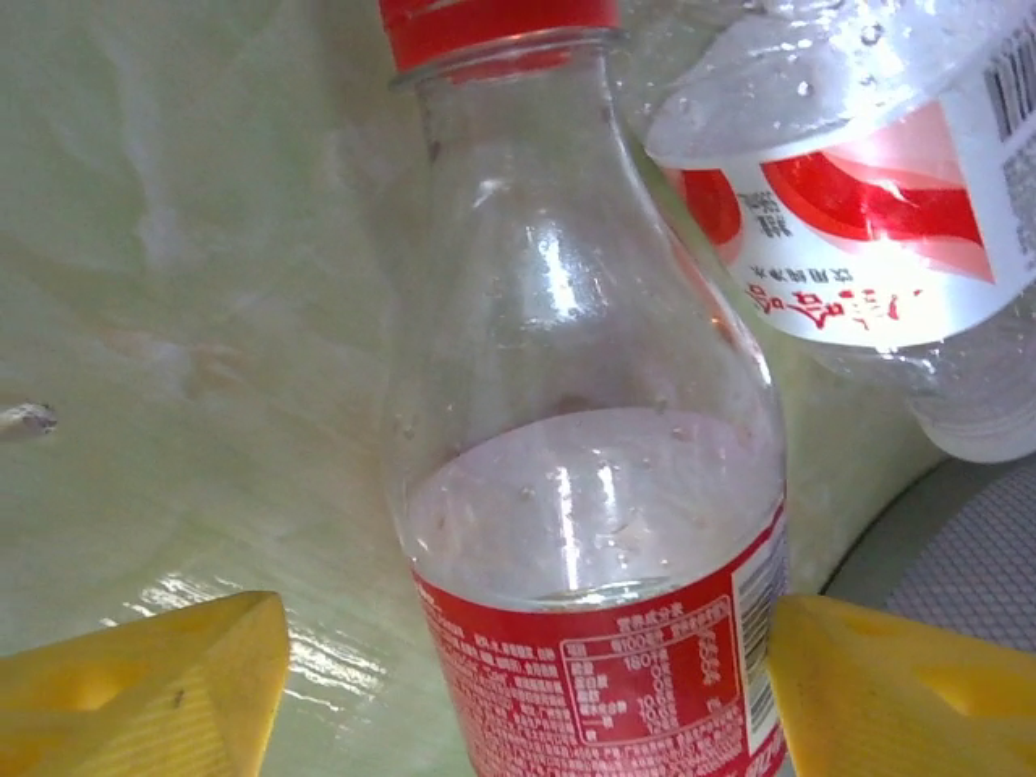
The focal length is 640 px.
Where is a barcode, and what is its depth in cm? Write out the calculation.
Location: (1012, 72)
Endpoints: (1010, 41), (1010, 136)
Span in pixels = 136 - 41 = 95 px
Real span ~ 1.3 cm
Distance = focal length * real span / span in pixels = 640 * 1.3 / 95 = 8.8 cm
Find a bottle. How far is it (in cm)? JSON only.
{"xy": [585, 433], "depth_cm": 8.3}
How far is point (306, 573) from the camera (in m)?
0.118
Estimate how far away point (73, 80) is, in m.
0.086
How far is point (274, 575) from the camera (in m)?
0.115
